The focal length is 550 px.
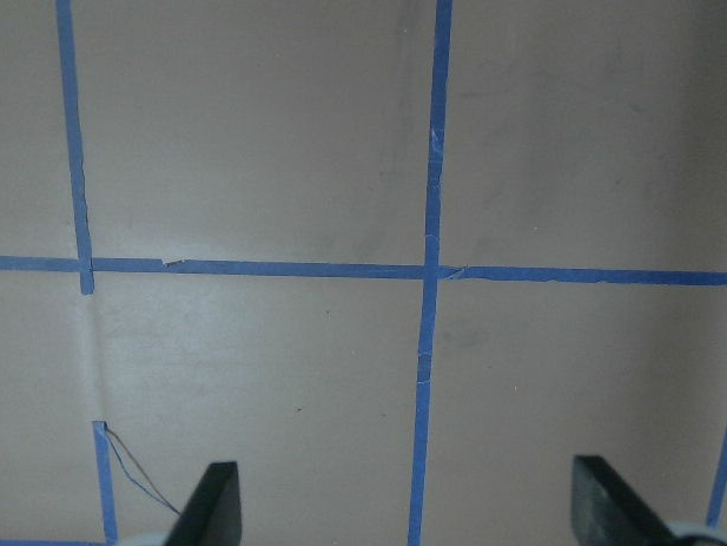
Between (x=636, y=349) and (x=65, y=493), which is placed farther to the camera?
(x=65, y=493)

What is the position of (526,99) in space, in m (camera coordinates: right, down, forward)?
(0.107, -0.114, 0.361)

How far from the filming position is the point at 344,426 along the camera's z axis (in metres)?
0.42

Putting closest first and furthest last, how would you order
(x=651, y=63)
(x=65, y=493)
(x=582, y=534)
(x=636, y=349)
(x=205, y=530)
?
(x=205, y=530)
(x=582, y=534)
(x=651, y=63)
(x=636, y=349)
(x=65, y=493)

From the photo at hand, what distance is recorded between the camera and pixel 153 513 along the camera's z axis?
0.44m

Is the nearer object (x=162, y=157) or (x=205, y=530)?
(x=205, y=530)

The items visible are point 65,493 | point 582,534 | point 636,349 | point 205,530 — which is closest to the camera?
point 205,530

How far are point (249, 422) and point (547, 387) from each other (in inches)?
8.91

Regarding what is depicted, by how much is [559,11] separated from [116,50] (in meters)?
0.29

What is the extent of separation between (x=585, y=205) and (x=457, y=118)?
0.11 metres

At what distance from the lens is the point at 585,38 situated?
352 mm

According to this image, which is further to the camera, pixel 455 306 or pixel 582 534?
pixel 455 306

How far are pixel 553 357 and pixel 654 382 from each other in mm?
80

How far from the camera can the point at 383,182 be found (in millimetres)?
374

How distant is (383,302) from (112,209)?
20.0 centimetres

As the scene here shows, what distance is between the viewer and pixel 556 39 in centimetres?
35.2

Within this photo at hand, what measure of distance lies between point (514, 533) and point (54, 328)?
38.8cm

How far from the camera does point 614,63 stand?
0.35 meters

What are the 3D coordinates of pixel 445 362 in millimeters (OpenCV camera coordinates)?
(61, 66, 405)

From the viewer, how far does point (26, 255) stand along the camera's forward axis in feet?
1.27

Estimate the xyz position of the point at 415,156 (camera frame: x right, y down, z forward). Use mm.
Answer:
(35, -79, 370)

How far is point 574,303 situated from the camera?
394 millimetres

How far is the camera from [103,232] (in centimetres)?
38.4
